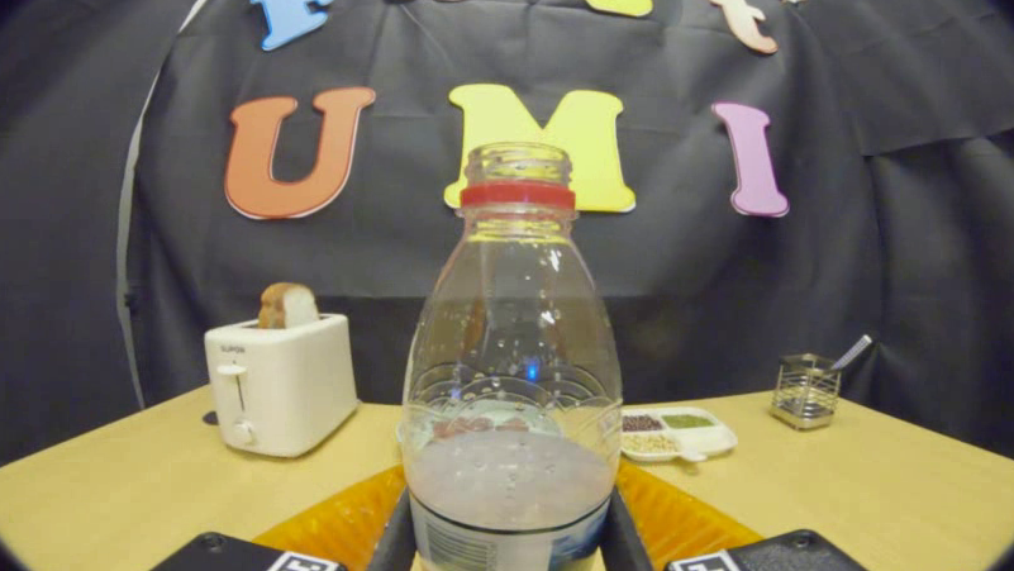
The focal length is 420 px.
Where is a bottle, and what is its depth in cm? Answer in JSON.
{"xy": [514, 395], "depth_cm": 9.3}
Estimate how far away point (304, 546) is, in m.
0.079
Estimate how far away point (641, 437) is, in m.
0.473
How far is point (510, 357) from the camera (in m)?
0.094
